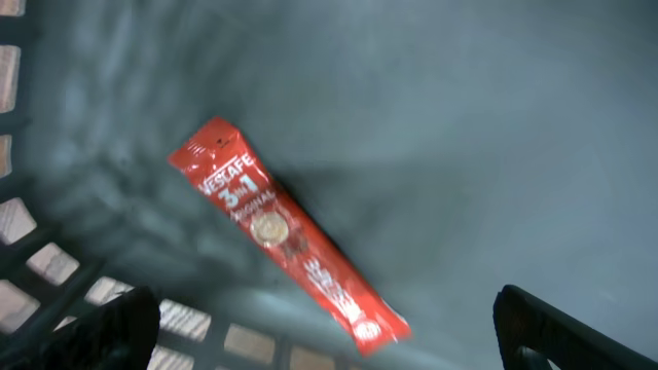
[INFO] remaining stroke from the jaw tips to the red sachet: 2.4 inches
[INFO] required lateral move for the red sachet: left
